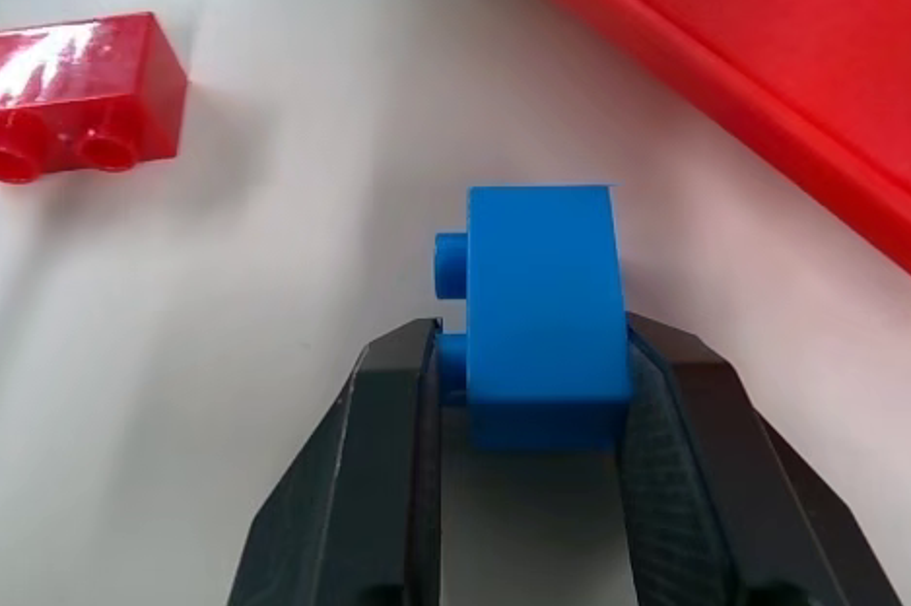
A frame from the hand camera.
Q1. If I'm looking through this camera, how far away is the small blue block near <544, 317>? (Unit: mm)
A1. About 86 millimeters.

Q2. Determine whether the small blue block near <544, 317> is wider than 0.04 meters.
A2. No

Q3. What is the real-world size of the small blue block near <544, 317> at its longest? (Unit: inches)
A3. About 1.2 inches, I think.

